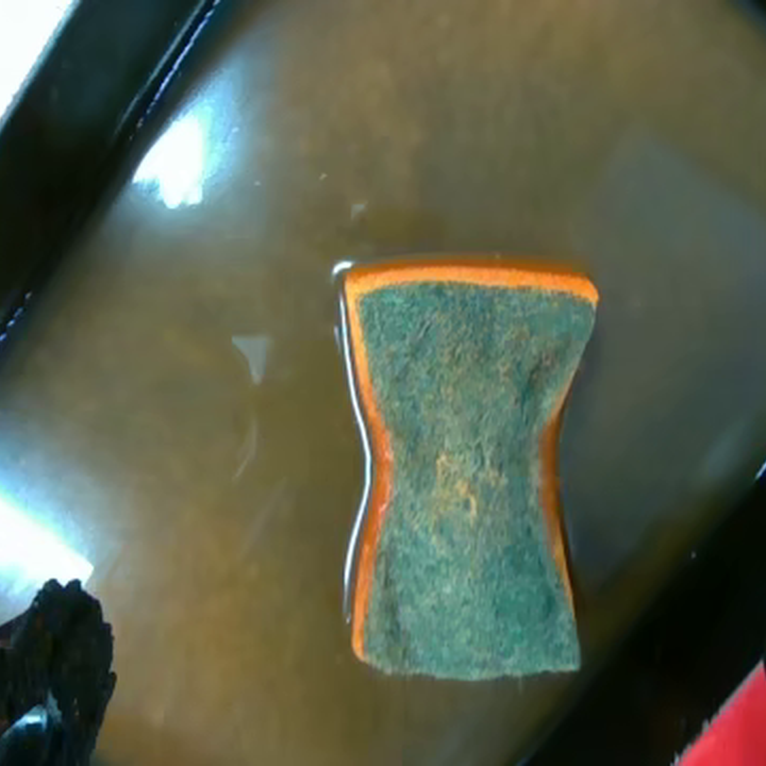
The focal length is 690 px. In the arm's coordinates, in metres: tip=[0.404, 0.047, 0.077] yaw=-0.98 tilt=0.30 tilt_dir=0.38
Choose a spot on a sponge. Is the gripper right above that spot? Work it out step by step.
Sponge: at (467, 330)
Going straight down, the gripper lands at: (416, 497)
Error right in the image ≈ 0.009 m
Error up in the image ≈ 0.037 m
Image right, in the arm's axes = (cos(yaw), sin(yaw)) = (cos(-0.98), sin(-0.98)) = (0.557, -0.830)
Image up, in the arm's axes = (-sin(yaw), cos(yaw)) = (0.830, 0.557)
Move = error right * image right + error up * image up = 0.009 * (0.557, -0.830) + 0.037 * (0.830, 0.557) = (0.036, 0.013) m
Target = tip + move = (0.404, 0.047) + (0.036, 0.013) = (0.440, 0.060) m
Length of the move = sqrt(0.036^2 + 0.013^2) = 0.038 m
Lined up (within 0.02 m)? 0.038 >= 0.02, so no
